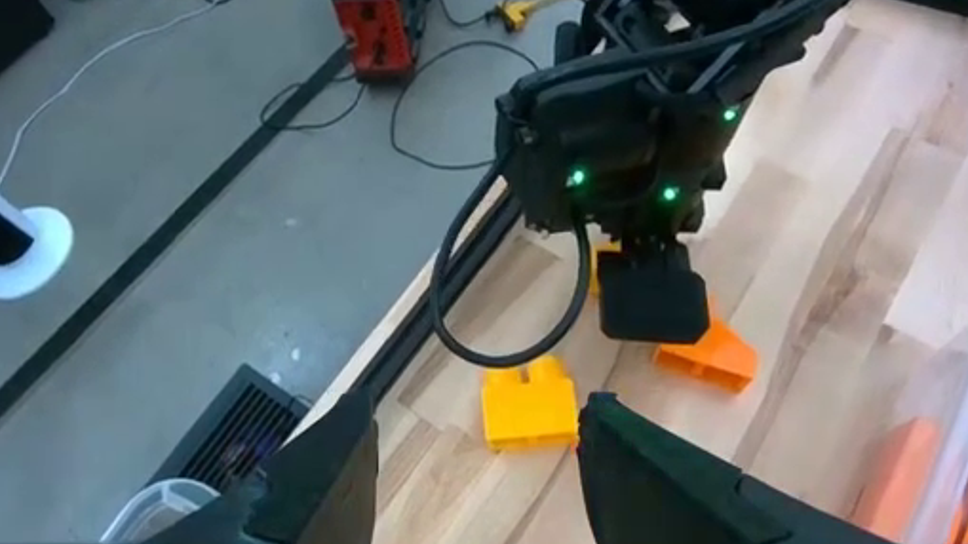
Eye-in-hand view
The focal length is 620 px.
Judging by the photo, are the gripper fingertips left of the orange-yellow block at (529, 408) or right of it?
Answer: Left
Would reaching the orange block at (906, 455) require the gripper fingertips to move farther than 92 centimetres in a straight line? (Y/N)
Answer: N
